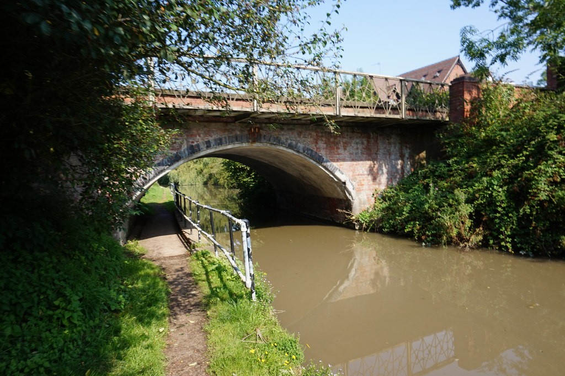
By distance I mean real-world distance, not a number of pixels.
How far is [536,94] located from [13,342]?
1191cm

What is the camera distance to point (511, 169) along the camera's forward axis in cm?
782

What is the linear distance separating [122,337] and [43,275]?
0.97m

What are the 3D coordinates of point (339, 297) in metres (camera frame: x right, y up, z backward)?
(0.92, -1.79, -5.62)

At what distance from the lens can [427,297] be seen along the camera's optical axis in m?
5.44

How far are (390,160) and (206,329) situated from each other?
29.9ft

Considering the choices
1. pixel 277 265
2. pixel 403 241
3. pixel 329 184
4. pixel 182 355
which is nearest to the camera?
pixel 182 355

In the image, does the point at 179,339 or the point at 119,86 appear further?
the point at 119,86

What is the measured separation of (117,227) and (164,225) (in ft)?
19.9

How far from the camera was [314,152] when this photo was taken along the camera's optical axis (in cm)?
996

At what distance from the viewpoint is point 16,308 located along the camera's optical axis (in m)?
2.80

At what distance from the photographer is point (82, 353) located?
9.20 feet

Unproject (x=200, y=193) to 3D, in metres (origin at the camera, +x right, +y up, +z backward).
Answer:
(-6.13, -0.43, -25.88)

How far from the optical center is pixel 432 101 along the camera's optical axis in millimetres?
10672

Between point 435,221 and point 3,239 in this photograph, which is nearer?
point 3,239

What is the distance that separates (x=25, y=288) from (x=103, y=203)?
1.57m

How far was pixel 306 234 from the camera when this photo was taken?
10820mm

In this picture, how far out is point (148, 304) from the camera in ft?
12.7

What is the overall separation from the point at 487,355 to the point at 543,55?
10.0 metres

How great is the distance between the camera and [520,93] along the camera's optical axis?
9484mm

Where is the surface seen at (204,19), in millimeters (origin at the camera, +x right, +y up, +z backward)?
(-777, 1677, -3441)

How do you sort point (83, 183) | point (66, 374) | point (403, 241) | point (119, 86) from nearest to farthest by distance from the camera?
point (66, 374) < point (119, 86) < point (83, 183) < point (403, 241)
